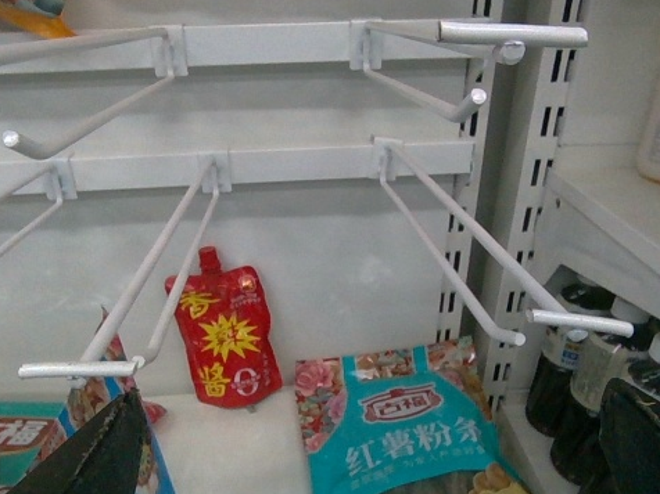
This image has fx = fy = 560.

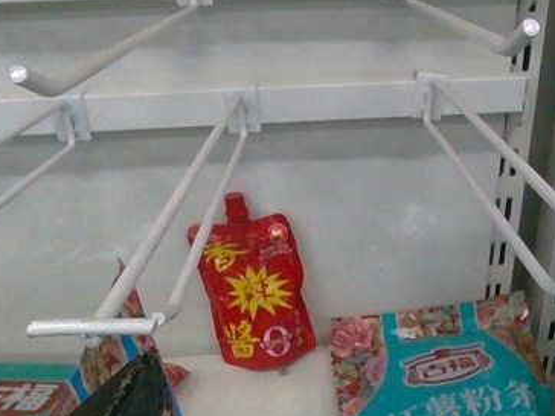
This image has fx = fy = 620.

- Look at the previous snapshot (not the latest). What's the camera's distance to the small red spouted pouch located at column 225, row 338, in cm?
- 56.0 cm
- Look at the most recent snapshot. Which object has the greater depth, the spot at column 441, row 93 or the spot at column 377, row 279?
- the spot at column 377, row 279
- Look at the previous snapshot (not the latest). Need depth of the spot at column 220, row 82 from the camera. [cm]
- 46.4 cm
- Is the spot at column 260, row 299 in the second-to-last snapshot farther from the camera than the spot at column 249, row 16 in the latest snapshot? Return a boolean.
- true
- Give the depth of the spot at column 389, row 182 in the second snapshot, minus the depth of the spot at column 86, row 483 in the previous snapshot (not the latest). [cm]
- 46.8 cm
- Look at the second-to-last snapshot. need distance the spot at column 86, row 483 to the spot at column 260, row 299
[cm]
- 48.5 cm
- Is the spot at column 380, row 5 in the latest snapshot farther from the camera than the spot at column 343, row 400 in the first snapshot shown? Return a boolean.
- false
